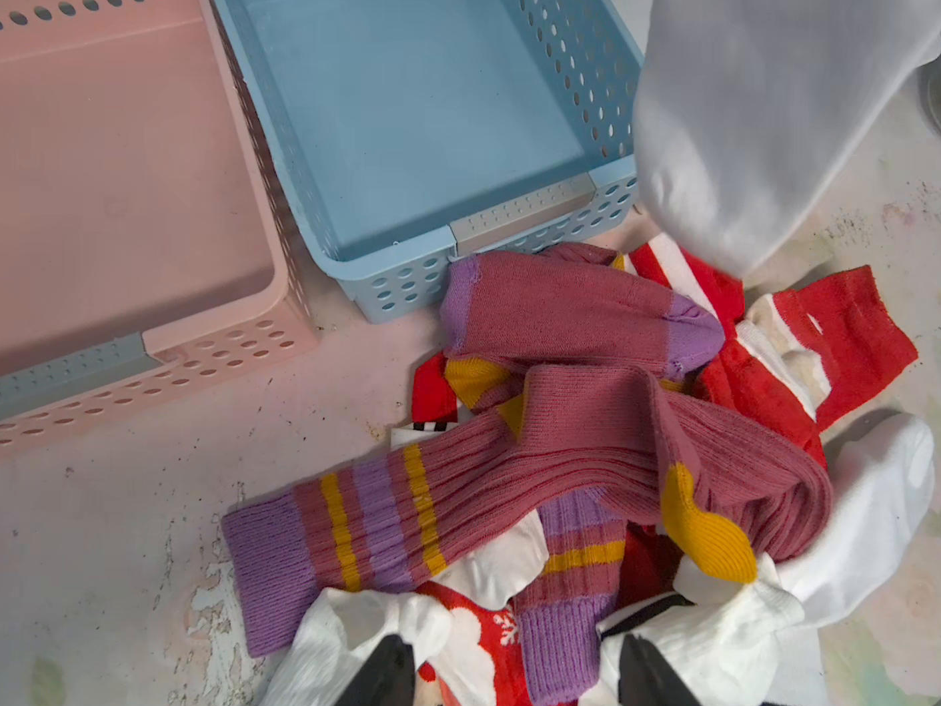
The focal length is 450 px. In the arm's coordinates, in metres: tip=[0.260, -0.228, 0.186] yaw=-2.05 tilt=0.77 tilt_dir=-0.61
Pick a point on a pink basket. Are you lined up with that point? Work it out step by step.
Pink basket: pixel (93, 283)
Going straight down, the gripper lands at: (484, 575)
Gap right in the image ~ -0.244 m
Gap up in the image ~ 0.159 m
Image right, in the arm's axes = (cos(yaw), sin(yaw)) = (cos(-2.05), sin(-2.05)) = (-0.461, -0.887)
Image up, in the arm's axes = (-sin(yaw), cos(yaw)) = (0.887, -0.461)
Move = gap right * image right + gap up * image up = -0.244 * (-0.461, -0.887) + 0.159 * (0.887, -0.461) = (0.254, 0.143) m
New position = tip + move = (0.260, -0.228) + (0.254, 0.143) = (0.514, -0.085) m
Length of the move = sqrt(0.254**2 + 0.143**2) = 0.291 m
Lined up (within 0.02 m)? 0.291 >= 0.02, so no
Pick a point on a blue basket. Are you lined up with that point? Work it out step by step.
Blue basket: pixel (440, 80)
Going straight down, the gripper lands at: (484, 575)
Gap right in the image ~ -0.038 m
Gap up in the image ~ 0.324 m
Image right, in the arm's axes = (cos(yaw), sin(yaw)) = (cos(-2.05), sin(-2.05)) = (-0.461, -0.887)
Image up, in the arm's axes = (-sin(yaw), cos(yaw)) = (0.887, -0.461)
Move = gap right * image right + gap up * image up = -0.038 * (-0.461, -0.887) + 0.324 * (0.887, -0.461) = (0.305, -0.116) m
New position = tip + move = (0.260, -0.228) + (0.305, -0.116) = (0.565, -0.344) m
Length of the move = sqrt(0.305**2 + (-0.116)**2) = 0.326 m
Lined up (within 0.02 m)? 0.326 >= 0.02, so no
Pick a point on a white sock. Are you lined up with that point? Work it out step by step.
White sock: pixel (885, 472)
Going straight down, the gripper lands at: (484, 575)
Gap right in the image ~ 0.242 m
Gap up in the image ~ 0.050 m
Image right, in the arm's axes = (cos(yaw), sin(yaw)) = (cos(-2.05), sin(-2.05)) = (-0.461, -0.887)
Image up, in the arm's axes = (-sin(yaw), cos(yaw)) = (0.887, -0.461)
Move = gap right * image right + gap up * image up = 0.242 * (-0.461, -0.887) + 0.050 * (0.887, -0.461) = (-0.067, -0.238) m
New position = tip + move = (0.260, -0.228) + (-0.067, -0.238) = (0.193, -0.466) m
Length of the move = sqrt((-0.067)**2 + (-0.238)**2) = 0.247 m
Lined up (within 0.02 m)? 0.247 >= 0.02, so no
